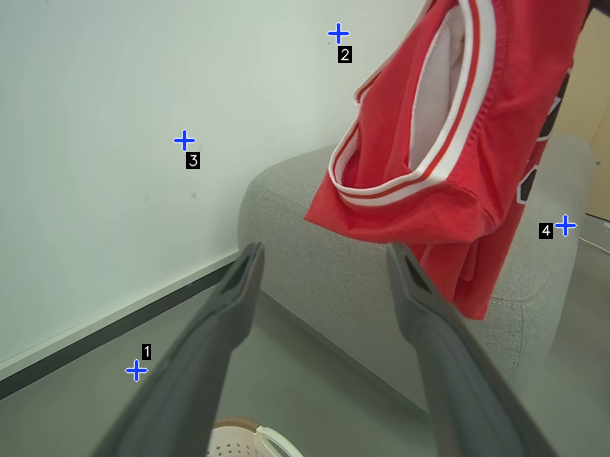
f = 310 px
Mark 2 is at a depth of 80.0cm.
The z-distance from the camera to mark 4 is 49.6cm.
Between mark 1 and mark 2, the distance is 90.3cm.
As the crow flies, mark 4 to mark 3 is 71.6cm.
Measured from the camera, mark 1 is 59.3cm away.
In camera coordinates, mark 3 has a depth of 62.4cm.
